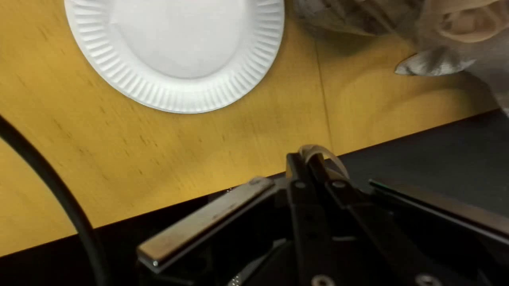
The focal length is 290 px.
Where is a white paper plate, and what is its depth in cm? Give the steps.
Pixel: (183, 53)
Edges: (85, 56), (275, 56)
Apparent span = 275 - 85 = 190 px
Real span: about 21.7 cm
Depth = focal length * real span / apparent span = 290 * 21.7 / 190 = 33.1 cm
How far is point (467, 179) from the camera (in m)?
0.442
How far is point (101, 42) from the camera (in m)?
0.323
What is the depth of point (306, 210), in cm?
9.9
